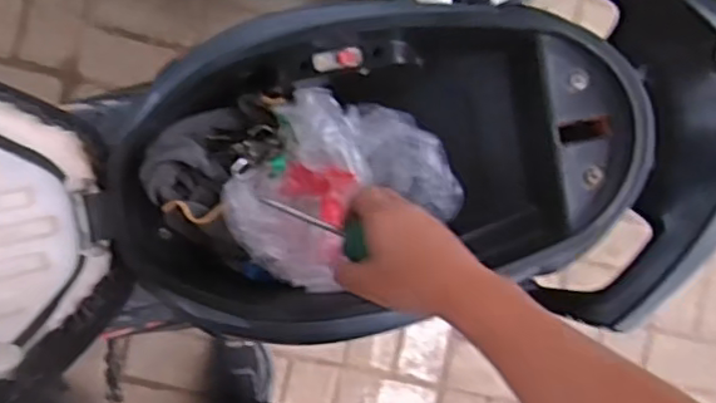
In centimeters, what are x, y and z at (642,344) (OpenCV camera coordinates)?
(51.5, 26.9, 141.0)

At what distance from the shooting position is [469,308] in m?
0.48

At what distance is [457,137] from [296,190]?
0.517ft

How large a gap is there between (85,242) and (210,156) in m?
0.15

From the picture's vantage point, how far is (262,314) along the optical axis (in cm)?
65.0

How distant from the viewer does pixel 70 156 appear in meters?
0.66

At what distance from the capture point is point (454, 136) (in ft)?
2.26

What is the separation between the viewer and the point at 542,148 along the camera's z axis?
613 mm

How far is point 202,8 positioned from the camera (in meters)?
1.24

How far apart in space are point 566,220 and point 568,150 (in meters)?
0.06

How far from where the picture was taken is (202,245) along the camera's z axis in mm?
691

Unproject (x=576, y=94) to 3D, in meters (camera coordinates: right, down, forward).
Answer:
(0.168, -0.083, 0.604)

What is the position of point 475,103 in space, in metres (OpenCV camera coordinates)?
(0.100, -0.086, 0.664)

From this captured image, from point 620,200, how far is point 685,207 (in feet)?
0.17

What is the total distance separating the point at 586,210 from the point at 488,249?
0.335 ft

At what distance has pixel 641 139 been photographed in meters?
0.59

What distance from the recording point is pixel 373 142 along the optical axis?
679mm

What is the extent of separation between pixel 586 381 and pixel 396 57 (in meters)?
0.31
